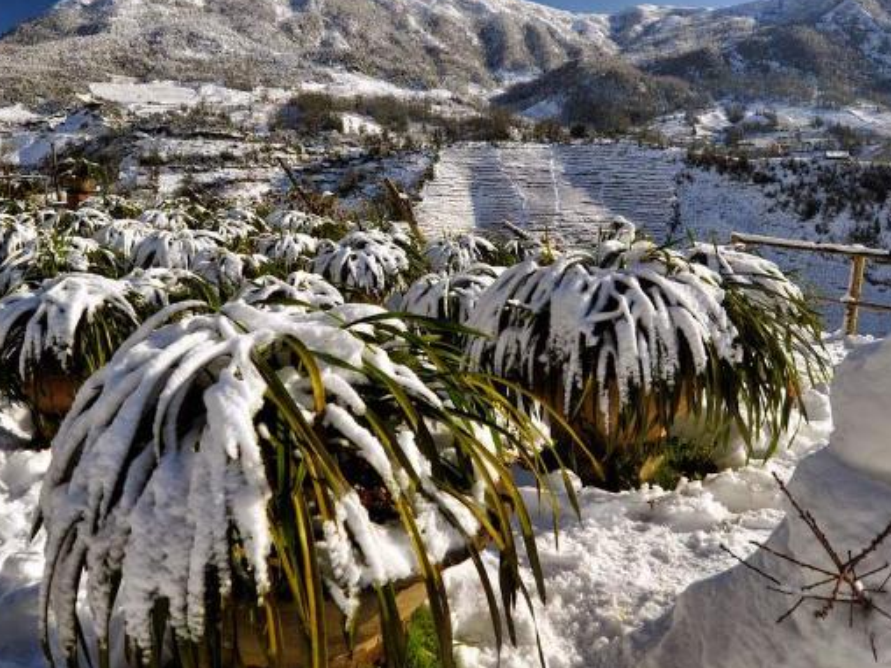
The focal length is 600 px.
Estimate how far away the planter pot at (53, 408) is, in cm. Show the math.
Opposite edges: (70, 373), (34, 444)
Actual size ≈ 31.4 cm
Apparent size = sqrt((70 - 34)^2 + (444 - 373)^2) = 80 px
Distance from the camera = focal length * actual size / apparent size = 600 * 31.4 / 80 = 235.5 cm
